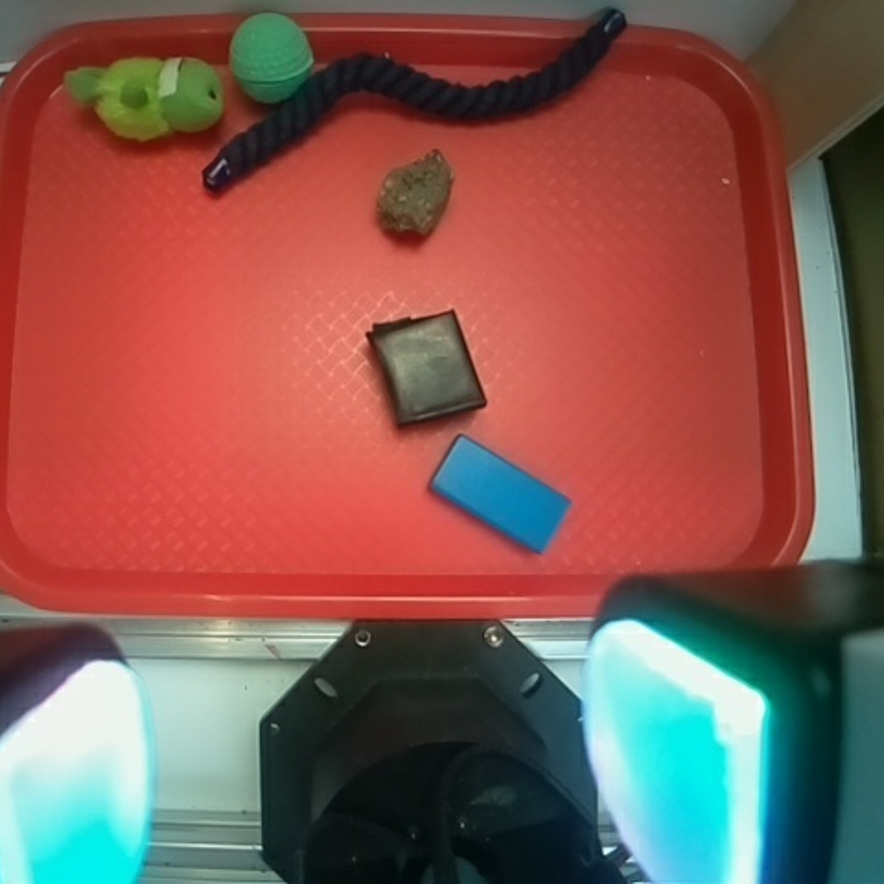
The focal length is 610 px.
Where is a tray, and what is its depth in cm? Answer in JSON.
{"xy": [127, 422], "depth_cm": 29.0}
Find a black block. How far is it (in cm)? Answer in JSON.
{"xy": [426, 367], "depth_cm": 27.8}
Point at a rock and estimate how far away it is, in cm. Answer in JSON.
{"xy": [418, 194], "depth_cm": 28.4}
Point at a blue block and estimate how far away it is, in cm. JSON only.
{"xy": [498, 490], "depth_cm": 28.2}
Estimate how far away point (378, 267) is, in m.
0.298
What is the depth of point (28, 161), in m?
0.298
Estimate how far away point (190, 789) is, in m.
0.282
